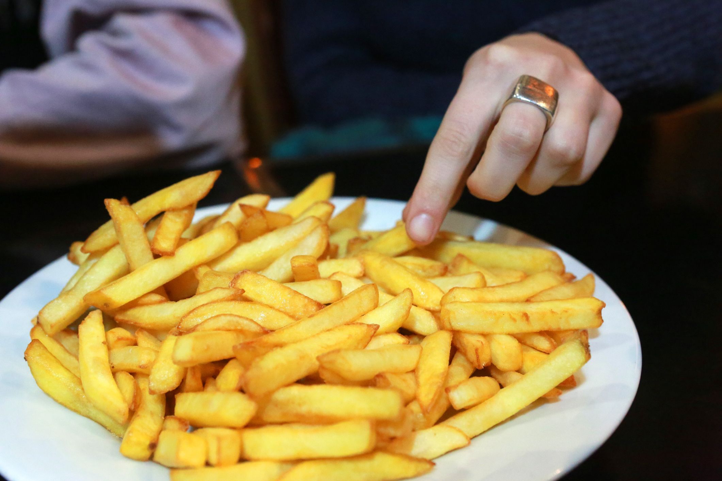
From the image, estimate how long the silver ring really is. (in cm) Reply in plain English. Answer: I'd say 2.2 cm.
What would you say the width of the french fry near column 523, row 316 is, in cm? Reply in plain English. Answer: 1.2 cm, roughly.
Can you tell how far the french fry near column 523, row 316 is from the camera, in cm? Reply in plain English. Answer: 32.4 cm or so.
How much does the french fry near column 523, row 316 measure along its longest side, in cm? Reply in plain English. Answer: Estimated 6.7 cm.
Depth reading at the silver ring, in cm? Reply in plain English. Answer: Depth: 35.2 cm.
